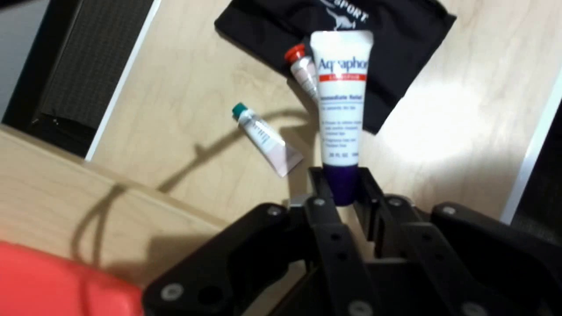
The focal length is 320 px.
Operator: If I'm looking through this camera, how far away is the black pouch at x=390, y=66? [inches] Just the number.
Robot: 10.2
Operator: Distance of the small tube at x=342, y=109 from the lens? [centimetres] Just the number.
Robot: 14.8
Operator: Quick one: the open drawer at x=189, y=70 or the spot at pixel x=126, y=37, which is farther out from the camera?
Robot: spot at pixel x=126, y=37
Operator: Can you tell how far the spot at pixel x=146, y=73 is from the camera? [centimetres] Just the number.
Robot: 29.8
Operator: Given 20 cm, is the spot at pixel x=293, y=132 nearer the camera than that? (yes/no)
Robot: no
